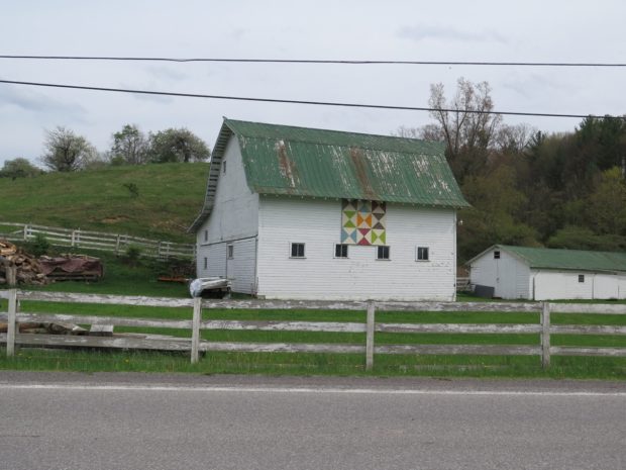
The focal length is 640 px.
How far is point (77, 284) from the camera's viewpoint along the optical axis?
29.7 m

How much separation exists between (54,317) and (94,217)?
4138cm

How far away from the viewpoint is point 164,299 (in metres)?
9.85

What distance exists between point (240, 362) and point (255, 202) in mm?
19582

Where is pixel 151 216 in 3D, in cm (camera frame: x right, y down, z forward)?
(-1321, -149, 5212)

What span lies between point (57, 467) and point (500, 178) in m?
61.5

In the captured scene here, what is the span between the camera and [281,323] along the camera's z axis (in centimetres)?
966

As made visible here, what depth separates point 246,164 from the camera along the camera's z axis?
29.2 meters

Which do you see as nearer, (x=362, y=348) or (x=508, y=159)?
(x=362, y=348)

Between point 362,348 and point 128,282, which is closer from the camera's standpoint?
point 362,348

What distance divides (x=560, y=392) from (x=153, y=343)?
5.89 m

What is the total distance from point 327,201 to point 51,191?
42.4 metres

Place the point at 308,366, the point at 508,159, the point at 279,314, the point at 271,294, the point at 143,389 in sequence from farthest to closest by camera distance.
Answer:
the point at 508,159 > the point at 271,294 > the point at 279,314 > the point at 308,366 > the point at 143,389

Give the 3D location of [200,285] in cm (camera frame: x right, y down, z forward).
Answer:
(-503, 225, 2836)

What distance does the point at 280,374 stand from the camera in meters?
9.14

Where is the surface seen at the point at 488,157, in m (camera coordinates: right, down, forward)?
(19.24, -8.54, 69.75)

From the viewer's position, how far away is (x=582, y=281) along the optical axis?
42.9 metres

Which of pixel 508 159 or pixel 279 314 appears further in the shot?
pixel 508 159

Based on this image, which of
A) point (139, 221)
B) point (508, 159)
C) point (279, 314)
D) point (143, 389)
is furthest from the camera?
point (508, 159)

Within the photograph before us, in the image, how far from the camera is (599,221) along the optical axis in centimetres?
5806

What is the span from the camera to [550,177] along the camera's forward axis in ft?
252

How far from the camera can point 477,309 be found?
1007cm

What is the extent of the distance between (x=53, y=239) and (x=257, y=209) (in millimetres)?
15425
